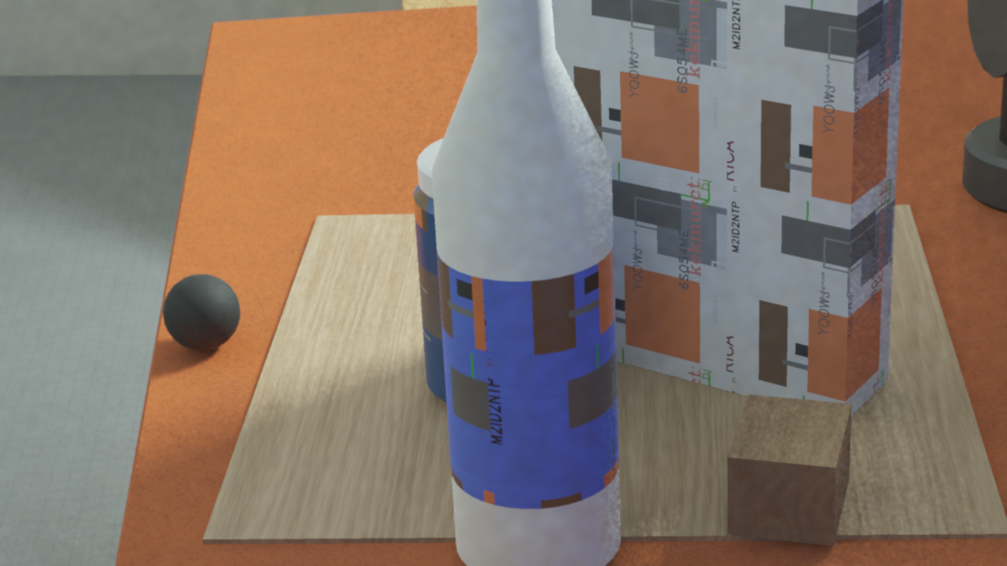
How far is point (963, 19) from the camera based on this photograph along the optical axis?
1.596m

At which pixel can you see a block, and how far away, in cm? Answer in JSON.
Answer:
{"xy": [789, 469], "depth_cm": 90.8}

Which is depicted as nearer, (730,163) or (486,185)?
(486,185)

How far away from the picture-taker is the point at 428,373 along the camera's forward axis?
1.057 meters

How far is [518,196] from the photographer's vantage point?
32.34 inches

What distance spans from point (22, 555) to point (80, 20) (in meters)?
1.655

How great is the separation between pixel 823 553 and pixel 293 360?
33.3 centimetres

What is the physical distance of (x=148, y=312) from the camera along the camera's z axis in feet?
9.238

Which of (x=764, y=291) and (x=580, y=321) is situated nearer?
(x=580, y=321)

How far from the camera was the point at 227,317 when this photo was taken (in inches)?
43.84

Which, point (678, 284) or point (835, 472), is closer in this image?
point (835, 472)

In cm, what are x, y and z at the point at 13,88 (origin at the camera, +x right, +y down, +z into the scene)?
(-89.4, -35.5, 369.8)

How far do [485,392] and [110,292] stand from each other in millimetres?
2091

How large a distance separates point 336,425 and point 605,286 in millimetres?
235

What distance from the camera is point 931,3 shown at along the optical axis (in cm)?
163.6

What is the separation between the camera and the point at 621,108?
40.35 inches

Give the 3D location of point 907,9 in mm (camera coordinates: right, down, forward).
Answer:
(324, -219, 1624)

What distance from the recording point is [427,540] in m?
0.942
